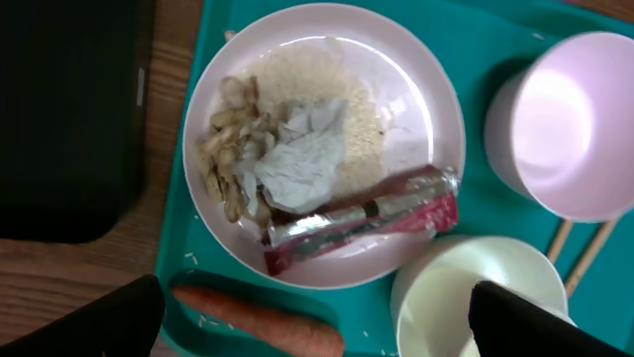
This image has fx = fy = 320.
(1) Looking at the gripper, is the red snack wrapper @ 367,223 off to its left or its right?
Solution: Going by the photo, right.
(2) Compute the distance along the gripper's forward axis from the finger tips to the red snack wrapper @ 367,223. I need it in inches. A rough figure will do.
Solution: Around 3 in forward.
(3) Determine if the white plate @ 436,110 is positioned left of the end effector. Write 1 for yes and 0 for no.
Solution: 0
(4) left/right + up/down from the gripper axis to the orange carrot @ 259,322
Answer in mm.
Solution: Shift 40 mm to the left and 112 mm down.
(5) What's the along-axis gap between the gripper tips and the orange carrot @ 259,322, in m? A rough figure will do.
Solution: Looks like 0.08 m.
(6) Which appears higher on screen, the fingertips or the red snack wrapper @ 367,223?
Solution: In the photo, the red snack wrapper @ 367,223 appears higher than the fingertips.
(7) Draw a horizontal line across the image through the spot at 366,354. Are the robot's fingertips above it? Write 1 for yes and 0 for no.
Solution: 1.
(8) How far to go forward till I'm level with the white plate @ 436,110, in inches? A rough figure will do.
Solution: 6 in forward.
